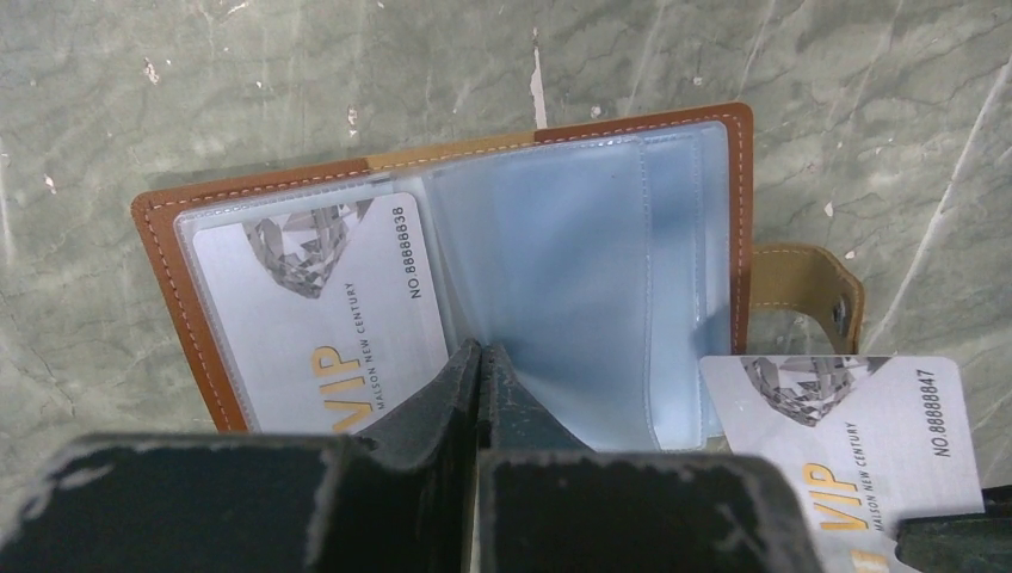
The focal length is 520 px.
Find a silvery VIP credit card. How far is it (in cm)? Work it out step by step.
Pixel: (314, 273)
Edge pixels: (216, 336), (433, 291)
Apparent size = sqrt((433 - 216)^2 + (336 - 291)^2) = 222 px
Actual size: about 6.0 cm
Distance from the camera = focal length * actual size / apparent size = 520 * 6.0 / 222 = 14.1 cm
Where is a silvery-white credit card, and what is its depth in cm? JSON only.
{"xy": [855, 423], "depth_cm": 12.2}
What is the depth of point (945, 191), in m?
0.16
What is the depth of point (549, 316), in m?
0.14
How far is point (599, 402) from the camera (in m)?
0.15
